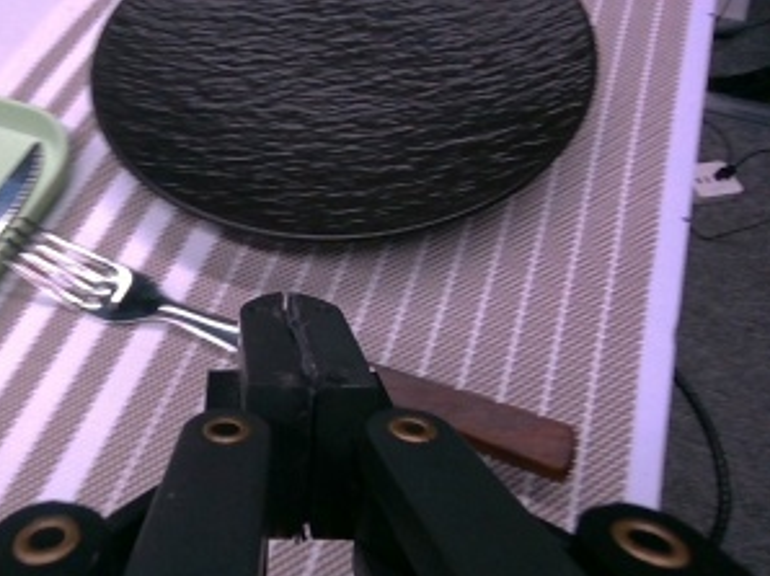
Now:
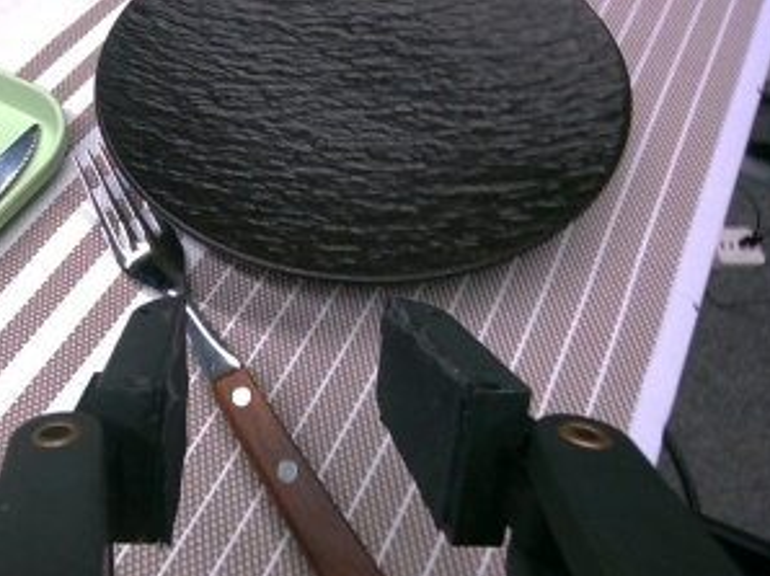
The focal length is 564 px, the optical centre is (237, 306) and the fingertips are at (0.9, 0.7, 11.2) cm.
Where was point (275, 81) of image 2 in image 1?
[257, 70]
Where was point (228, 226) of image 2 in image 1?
[239, 206]
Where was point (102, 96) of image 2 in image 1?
[99, 105]
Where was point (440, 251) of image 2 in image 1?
[440, 200]
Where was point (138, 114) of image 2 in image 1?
[134, 118]
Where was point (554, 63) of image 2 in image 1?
[516, 15]
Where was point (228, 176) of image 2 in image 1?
[230, 162]
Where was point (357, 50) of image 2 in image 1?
[330, 30]
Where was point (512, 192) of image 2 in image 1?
[498, 137]
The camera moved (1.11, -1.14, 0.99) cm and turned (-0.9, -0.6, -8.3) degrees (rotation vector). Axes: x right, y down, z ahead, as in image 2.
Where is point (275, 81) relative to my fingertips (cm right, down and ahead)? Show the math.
Match in image 1: (257, 70)
Lens distortion: small
With the camera's turn undone = (257, 70) rotated by (0.9, 0.6, 8.3) degrees = (298, 65)
Shift in x = 298 − 275 = 23 px
Pixels from centre = 298 − 237 = 61 px
Depth = (focal length × move right − pixels from centre × move ahead) / shift = (564 × 1.11 − 61 × 0.99) / 23 = (626.04 − 60.39) / 23 = 565.65 / 23 = 24.6 cm
Right of the camera = (x − centre x) × depth / focal length = (275 − 237) × 24.6 / 564 = 1.7 cm
Down from the camera = (y − centre y) × depth / focal length = (81 − 306) × 24.6 / 564 = -9.8 cm
Offset = (right, down, depth) − fingertips = (1.7, -9.8, 24.6) − (0.9, 0.7, 11.2) = (0.8, -10.5, 13.4) cm
If I closed now, would that point be between the fingertips? no
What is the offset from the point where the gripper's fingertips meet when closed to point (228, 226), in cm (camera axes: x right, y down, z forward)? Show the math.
Match in image 1: (239, 206)
Lens distortion: small
With the camera's turn undone = (239, 206) rotated by (0.9, 0.6, 8.3) degrees = (260, 199)
Shift in x = 260 − 228 = 32 px
Pixels from centre = 260 − 237 = 23 px
Depth = (focal length × move right − pixels from centre × move ahead) / shift = (564 × 1.11 − 23 × 0.99) / 32 = (626.04 − 22.77) / 32 = 603.27 / 32 = 18.9 cm
Right of the camera = (x − centre x) × depth / focal length = (228 − 237) × 18.9 / 564 = -0.3 cm
Down from the camera = (y − centre y) × depth / focal length = (226 − 306) × 18.9 / 564 = -2.7 cm
Offset = (right, down, depth) − fingertips = (-0.3, -2.7, 18.9) − (0.9, 0.7, 11.2) = (-1.2, -3.4, 7.7) cm
If I closed now, would that point be between the fingertips? no
